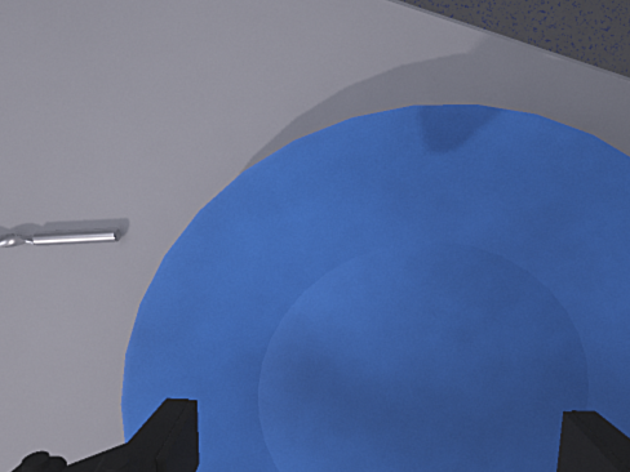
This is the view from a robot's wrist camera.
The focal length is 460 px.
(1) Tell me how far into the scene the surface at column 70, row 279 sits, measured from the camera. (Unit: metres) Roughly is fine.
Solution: Its depth is about 0.21 m.
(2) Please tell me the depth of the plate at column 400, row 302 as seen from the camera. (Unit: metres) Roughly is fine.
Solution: It's roughly 0.20 m from the lens.
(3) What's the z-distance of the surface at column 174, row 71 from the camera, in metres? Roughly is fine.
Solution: The depth is 0.19 m.
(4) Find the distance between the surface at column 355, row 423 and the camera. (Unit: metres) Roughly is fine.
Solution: 0.22 m, roughly.
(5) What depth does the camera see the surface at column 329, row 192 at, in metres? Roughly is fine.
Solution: The depth is 0.18 m.
